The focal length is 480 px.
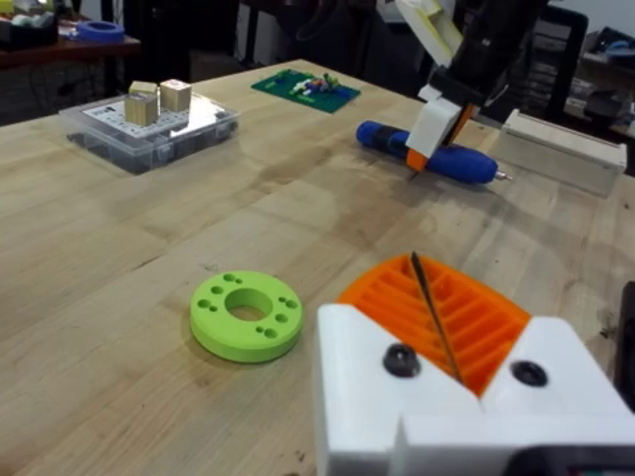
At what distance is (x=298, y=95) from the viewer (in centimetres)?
87.0

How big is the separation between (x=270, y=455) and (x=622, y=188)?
0.751 metres

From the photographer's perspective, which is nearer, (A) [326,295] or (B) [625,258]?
(A) [326,295]

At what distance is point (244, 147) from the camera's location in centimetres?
64.9

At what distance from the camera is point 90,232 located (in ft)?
1.433

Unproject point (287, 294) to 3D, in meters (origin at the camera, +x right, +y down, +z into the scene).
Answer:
(-0.024, 0.046, 0.391)

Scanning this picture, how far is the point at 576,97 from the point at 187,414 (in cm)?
185.5

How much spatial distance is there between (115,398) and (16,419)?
0.183 feet

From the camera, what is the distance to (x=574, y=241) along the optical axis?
0.613 meters

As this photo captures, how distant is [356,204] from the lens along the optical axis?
1.905ft

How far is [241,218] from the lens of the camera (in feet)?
1.653

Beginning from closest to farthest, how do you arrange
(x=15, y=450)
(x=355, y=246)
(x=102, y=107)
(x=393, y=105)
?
(x=15, y=450), (x=355, y=246), (x=102, y=107), (x=393, y=105)

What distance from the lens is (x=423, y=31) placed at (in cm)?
54.6

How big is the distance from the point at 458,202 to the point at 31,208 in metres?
0.494

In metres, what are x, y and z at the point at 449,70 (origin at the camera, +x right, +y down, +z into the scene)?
(0.148, -0.188, 0.551)

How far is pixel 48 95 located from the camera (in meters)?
2.357

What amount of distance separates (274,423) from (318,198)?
31.0cm

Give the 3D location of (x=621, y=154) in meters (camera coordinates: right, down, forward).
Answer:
(0.478, -0.132, 0.782)

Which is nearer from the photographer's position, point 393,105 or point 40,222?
point 40,222

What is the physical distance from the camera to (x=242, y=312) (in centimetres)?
38.6

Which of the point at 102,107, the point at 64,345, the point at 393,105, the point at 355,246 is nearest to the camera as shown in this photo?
the point at 64,345

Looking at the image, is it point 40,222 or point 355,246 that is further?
point 355,246

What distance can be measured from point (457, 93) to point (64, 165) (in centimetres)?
44.4
